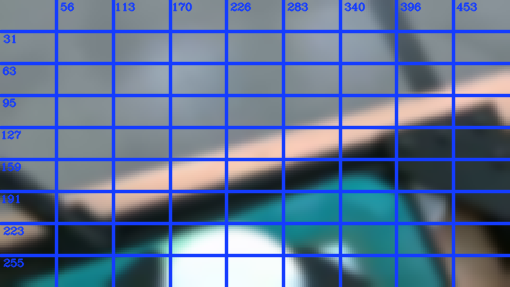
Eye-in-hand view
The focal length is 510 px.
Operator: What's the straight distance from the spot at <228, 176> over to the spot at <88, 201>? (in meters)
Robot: 0.073 m
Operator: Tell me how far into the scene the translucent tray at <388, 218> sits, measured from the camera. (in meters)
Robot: 0.218 m
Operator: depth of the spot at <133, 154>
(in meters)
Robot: 1.141 m
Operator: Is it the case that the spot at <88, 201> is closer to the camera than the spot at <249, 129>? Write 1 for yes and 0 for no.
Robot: 1
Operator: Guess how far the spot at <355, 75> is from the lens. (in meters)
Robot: 1.267 m
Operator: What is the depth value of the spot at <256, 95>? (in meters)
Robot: 1.226 m
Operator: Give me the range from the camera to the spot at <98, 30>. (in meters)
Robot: 1.254 m
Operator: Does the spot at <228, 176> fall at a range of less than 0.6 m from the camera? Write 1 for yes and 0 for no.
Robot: 1
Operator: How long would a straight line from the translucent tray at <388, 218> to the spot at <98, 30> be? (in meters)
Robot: 1.172 m
